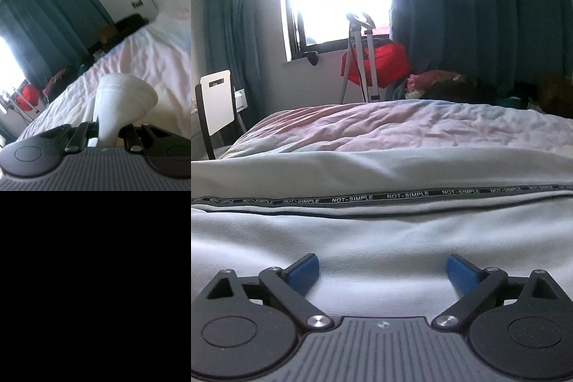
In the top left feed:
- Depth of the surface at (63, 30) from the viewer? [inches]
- 50 in.
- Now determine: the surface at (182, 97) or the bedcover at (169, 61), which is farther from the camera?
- The bedcover at (169, 61).
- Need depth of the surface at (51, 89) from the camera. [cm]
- 102 cm.
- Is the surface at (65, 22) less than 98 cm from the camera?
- No.
